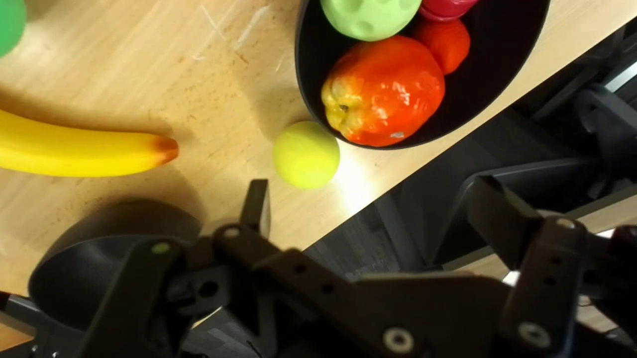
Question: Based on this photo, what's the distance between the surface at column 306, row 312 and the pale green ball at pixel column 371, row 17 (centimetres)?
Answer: Roughly 19.4 cm.

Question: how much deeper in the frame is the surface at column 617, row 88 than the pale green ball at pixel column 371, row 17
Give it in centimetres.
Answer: Roughly 82.0 cm.

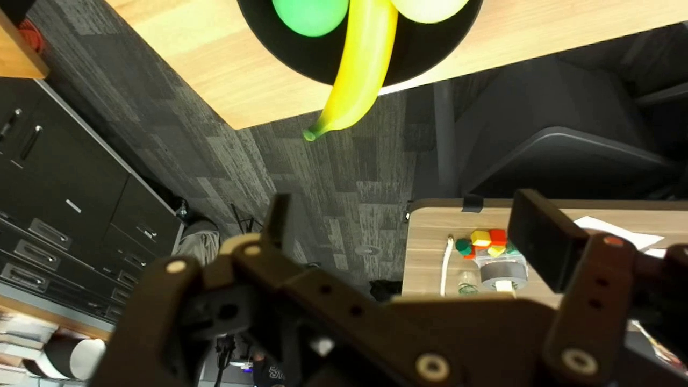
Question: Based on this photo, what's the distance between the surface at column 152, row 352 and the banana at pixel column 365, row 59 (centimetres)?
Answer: Roughly 27.0 cm.

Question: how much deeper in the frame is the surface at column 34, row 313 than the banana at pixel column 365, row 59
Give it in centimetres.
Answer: Roughly 115.4 cm.

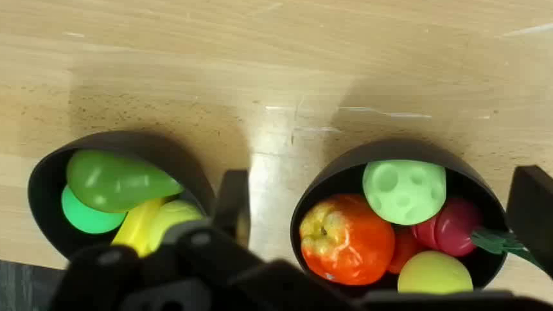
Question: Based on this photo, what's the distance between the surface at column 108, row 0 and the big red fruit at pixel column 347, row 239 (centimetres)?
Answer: Roughly 26.1 cm.

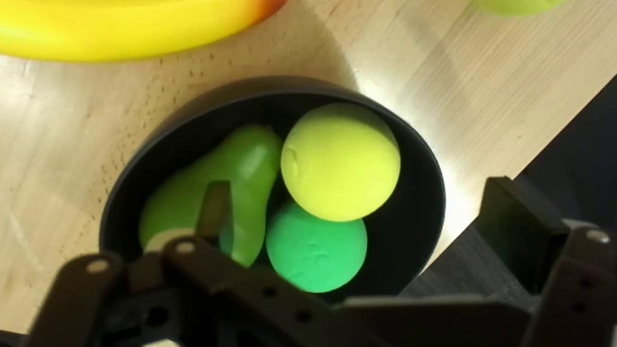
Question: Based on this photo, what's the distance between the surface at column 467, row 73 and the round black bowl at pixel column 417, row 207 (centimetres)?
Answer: Roughly 8.8 cm.

